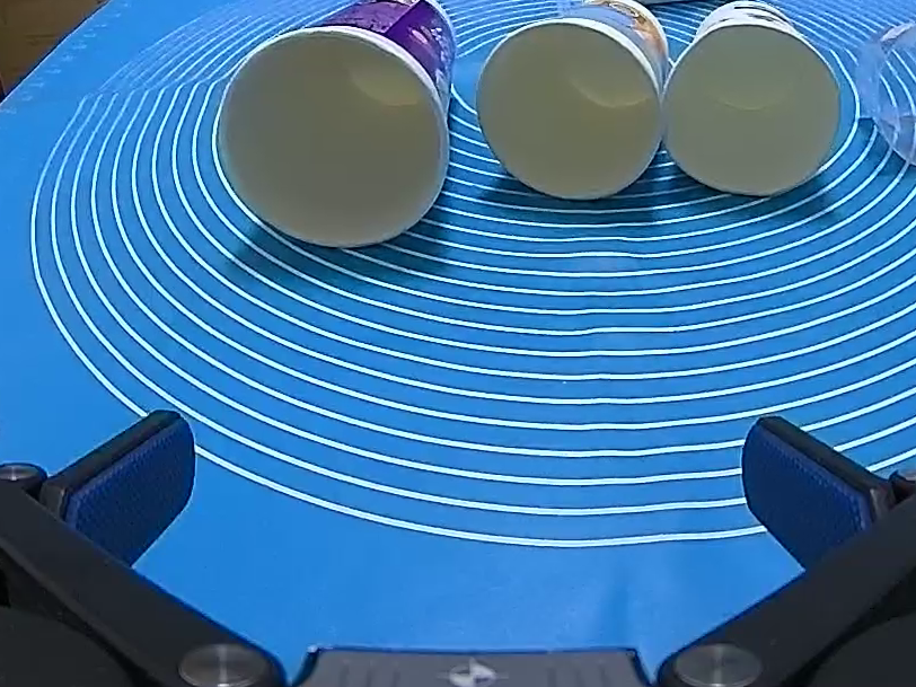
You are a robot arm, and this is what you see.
Input: If this photo were cut into a left photo and a right photo, which one, left or right, would the white patterned paper cup @ x=750, y=99 mostly be missing from?
A: left
B: right
Output: A: left
Input: To slide the white patterned paper cup @ x=750, y=99 away from the light-blue paper cup @ x=575, y=111, which way should I push it, right or left, from the camera's view?
A: left
B: right
Output: B: right
Input: After swapping the purple-labelled paper cup @ x=344, y=133 with the light-blue paper cup @ x=575, y=111, is the light-blue paper cup @ x=575, y=111 on the right or left side of the purple-labelled paper cup @ x=344, y=133, as seen by the camera?
A: right
B: left
Output: B: left
